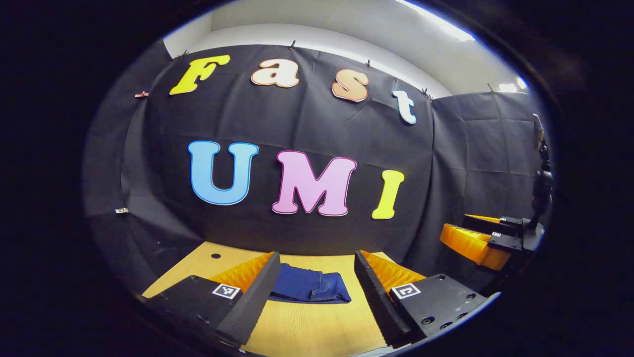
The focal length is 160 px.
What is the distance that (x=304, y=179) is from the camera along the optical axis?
66.3cm

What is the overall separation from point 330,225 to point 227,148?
0.61 meters

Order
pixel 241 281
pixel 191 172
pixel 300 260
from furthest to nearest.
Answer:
pixel 300 260
pixel 191 172
pixel 241 281

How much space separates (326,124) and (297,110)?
150 mm

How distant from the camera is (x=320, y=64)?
64.0cm

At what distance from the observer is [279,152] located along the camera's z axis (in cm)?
63.9

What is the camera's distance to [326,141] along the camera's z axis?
0.69m

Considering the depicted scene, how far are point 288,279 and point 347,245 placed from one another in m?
0.38

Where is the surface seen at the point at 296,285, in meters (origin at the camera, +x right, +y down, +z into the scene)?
(-0.087, 0.490, 0.528)

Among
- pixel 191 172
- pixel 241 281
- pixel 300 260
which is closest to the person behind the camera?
pixel 241 281

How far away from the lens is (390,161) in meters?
0.79

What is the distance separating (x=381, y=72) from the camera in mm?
754

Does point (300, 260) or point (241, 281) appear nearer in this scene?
point (241, 281)

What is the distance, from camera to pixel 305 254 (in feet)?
2.49

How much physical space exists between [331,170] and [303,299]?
626mm

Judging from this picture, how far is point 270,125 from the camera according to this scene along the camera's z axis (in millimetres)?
616

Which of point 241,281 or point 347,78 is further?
point 347,78

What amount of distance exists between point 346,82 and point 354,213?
2.590 feet

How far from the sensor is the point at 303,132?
25.87 inches

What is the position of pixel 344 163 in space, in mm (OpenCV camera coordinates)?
(125, -92, 703)

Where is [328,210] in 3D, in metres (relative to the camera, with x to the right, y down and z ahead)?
(0.050, 0.148, 0.711)

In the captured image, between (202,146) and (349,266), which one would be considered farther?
(349,266)

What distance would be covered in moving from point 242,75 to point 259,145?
43.4cm
